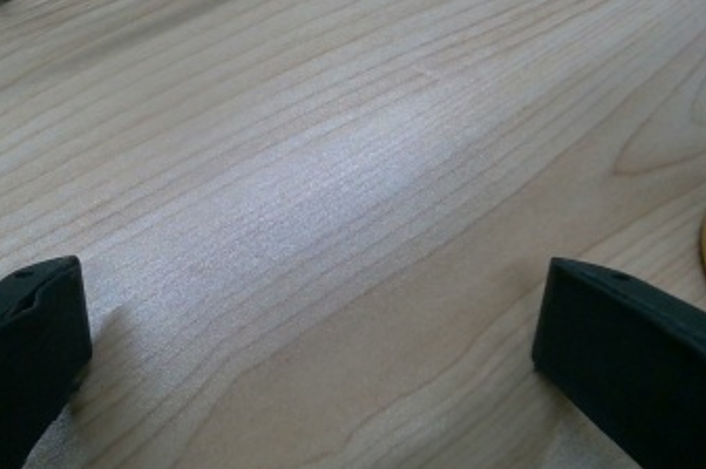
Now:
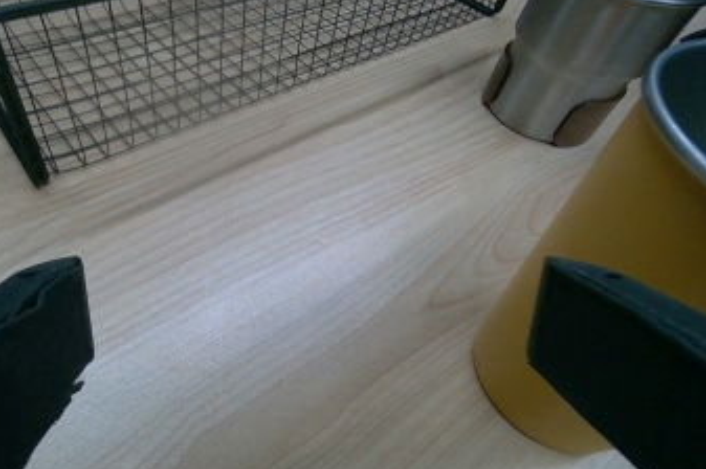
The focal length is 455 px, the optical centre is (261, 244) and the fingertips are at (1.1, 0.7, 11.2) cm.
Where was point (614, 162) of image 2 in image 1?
out of view
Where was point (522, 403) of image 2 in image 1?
out of view
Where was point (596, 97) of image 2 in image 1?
out of view
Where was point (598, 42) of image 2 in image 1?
out of view
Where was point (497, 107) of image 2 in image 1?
out of view
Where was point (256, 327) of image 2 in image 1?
[327, 205]
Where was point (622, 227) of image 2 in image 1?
out of view
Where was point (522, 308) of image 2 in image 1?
out of view
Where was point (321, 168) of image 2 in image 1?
out of view
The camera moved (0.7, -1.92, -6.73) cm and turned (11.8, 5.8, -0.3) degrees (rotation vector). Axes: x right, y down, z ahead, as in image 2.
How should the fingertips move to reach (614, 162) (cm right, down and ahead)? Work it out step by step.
Match in image 1: out of view, so can't triangulate
Estimated depth ~ 10.5 cm
Right of the camera = (x - centre x) * depth / focal length = (614 - 261) * 10.5 / 455 = 8.1 cm
Down from the camera = (y - centre y) * depth / focal length = (162 - 244) * 10.5 / 455 = -1.9 cm
From the fingertips = (right, down, depth) - fingertips = (8.1, -1.9, 10.5) - (1.1, 0.7, 11.2) = (7.0, -2.6, -0.7) cm
Is that point where the fingertips would close? no
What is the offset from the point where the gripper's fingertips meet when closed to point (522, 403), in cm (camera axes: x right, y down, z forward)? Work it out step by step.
Match in image 1: out of view, so can't triangulate
Estimated depth ~ 15.3 cm
Right of the camera = (x - centre x) * depth / focal length = (522 - 261) * 15.3 / 455 = 8.8 cm
Down from the camera = (y - centre y) * depth / focal length = (403 - 244) * 15.3 / 455 = 5.3 cm
From the fingertips = (right, down, depth) - fingertips = (8.8, 5.3, 15.3) - (1.1, 0.7, 11.2) = (7.7, 4.6, 4.1) cm
Is that point where the fingertips would close? no
